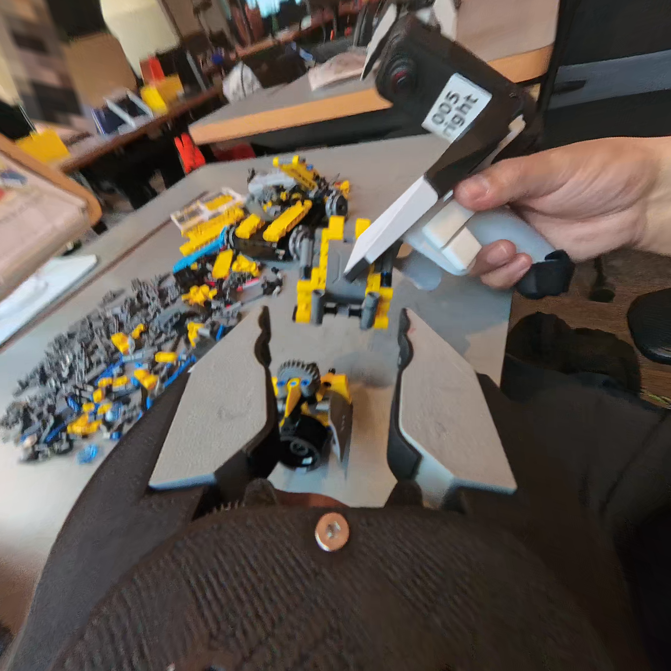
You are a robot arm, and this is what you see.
What's the distance from my viewpoint to point <590, 232>? [centimeters]
Answer:
18.0 centimetres
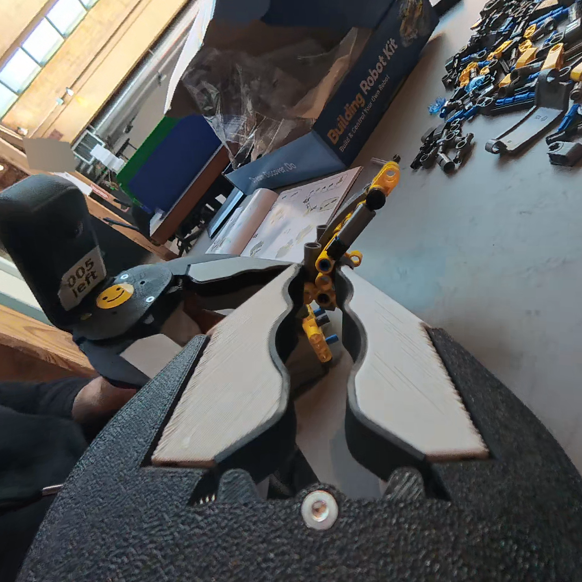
What's the distance from my viewpoint to point <574, 527>? [centimeters]
Answer:
4.8 centimetres
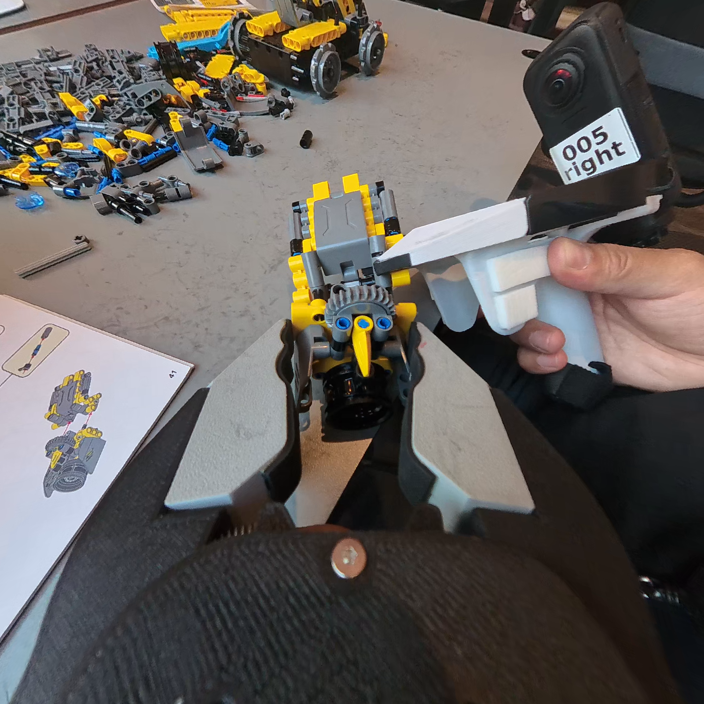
What's the distance from my viewpoint to point <221, 168>? [centimeters]
Answer:
24.2 centimetres
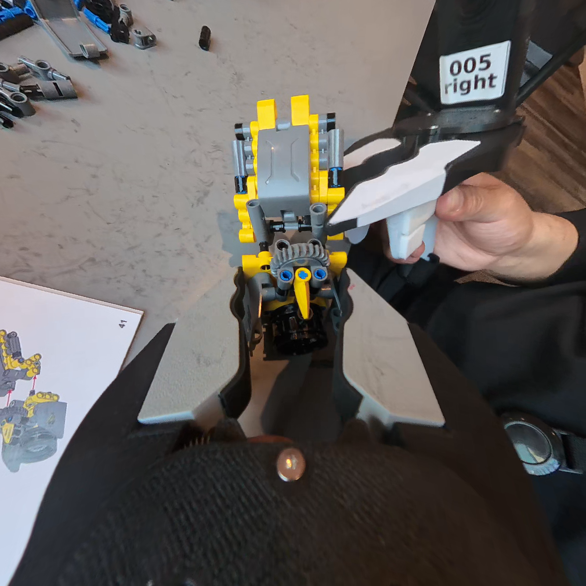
What's the distance from my viewpoint to point <33, 583>? [centimeters]
Answer:
3.9 centimetres
